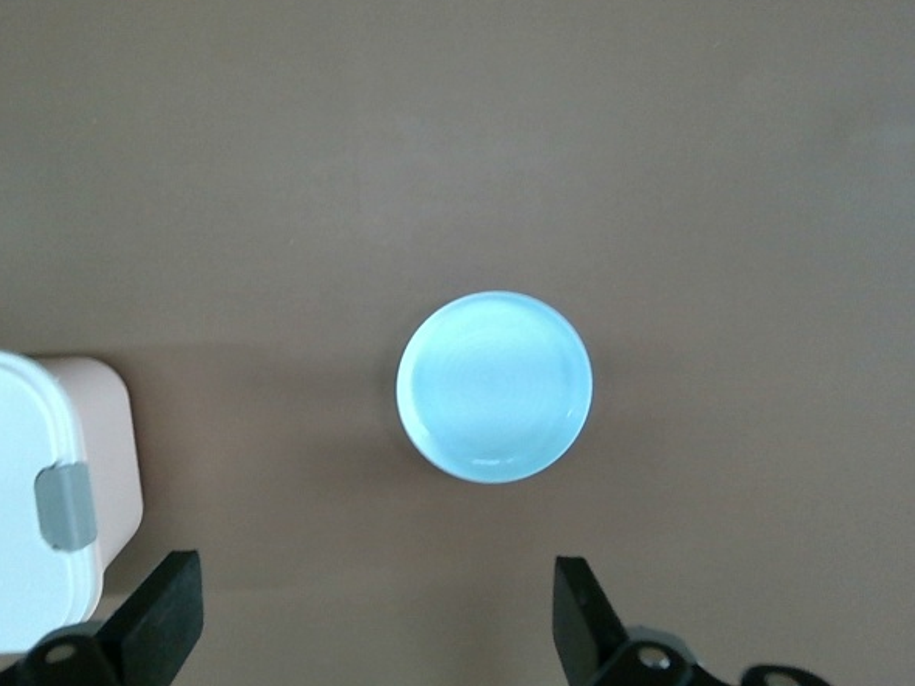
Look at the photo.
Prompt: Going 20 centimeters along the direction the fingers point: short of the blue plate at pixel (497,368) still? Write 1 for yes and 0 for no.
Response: 1

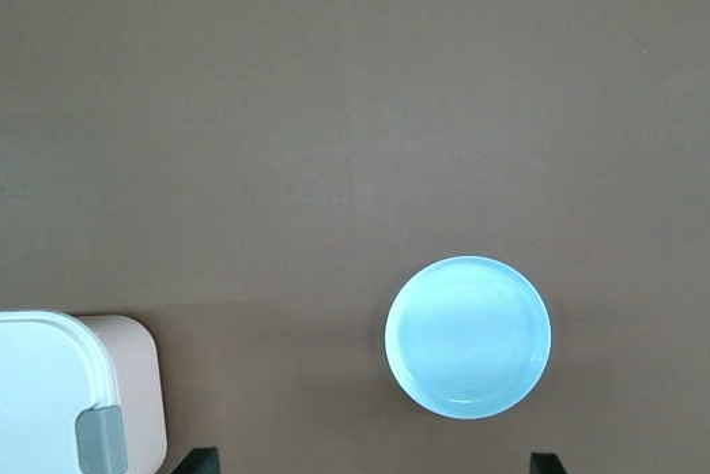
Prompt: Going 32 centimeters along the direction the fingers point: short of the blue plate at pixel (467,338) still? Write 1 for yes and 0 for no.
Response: 1

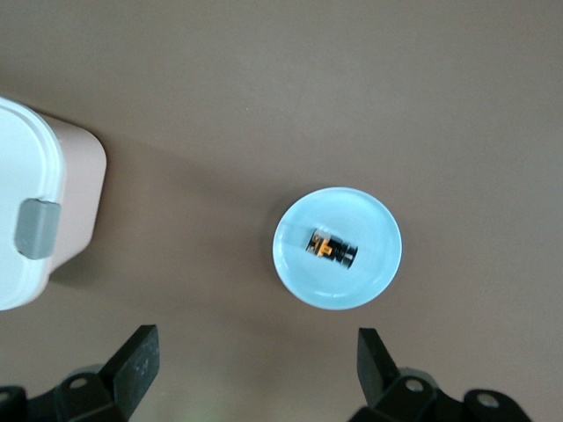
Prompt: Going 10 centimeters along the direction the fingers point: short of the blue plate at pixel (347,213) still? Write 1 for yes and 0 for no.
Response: 1

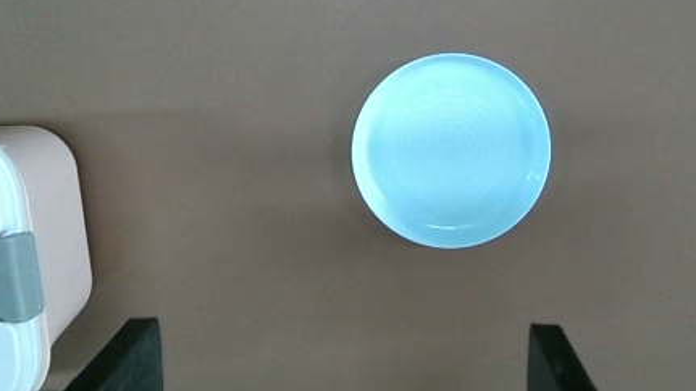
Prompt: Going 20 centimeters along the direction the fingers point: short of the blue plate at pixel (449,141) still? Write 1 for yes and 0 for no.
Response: 1

